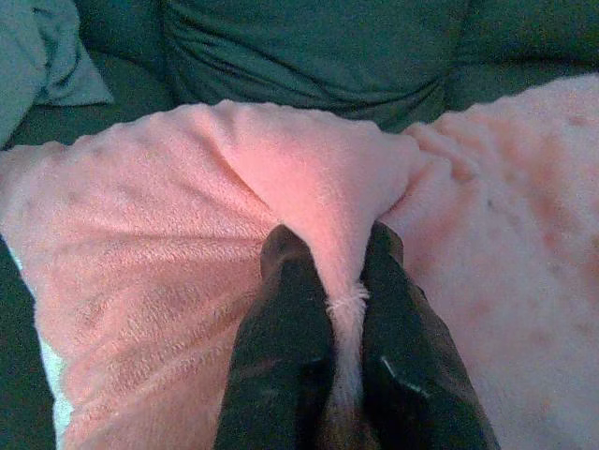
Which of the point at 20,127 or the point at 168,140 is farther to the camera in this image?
the point at 20,127

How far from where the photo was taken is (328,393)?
6.0 centimetres

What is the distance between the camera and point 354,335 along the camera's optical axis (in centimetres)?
6.3

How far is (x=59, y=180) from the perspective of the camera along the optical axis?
131 millimetres

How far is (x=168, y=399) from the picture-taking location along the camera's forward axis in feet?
0.251

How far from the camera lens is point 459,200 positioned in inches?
5.11

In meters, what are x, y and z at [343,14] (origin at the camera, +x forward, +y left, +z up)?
(0.543, -0.060, 0.303)

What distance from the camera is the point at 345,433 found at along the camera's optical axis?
0.060 metres

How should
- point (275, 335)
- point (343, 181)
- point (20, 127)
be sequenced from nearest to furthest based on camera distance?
point (275, 335), point (343, 181), point (20, 127)

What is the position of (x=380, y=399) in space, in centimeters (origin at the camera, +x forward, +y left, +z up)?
(5.8, -1.2, -2.7)

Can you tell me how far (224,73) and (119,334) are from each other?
525 millimetres

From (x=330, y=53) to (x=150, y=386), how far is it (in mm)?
573

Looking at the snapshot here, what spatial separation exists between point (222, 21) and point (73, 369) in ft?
1.757

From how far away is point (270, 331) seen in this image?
61 millimetres

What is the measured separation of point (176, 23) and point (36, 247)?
0.502 metres

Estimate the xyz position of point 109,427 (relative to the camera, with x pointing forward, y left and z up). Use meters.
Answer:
(0.074, 0.038, -0.040)

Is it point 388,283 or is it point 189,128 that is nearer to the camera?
point 388,283

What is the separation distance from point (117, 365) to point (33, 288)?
0.187ft

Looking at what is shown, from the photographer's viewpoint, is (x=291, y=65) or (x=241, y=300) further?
(x=291, y=65)

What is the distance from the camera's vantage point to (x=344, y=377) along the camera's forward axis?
0.062 metres

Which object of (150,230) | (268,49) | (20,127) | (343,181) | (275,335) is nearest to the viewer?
(275,335)

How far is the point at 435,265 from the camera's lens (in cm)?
10.9

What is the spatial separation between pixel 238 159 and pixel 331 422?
7.8cm
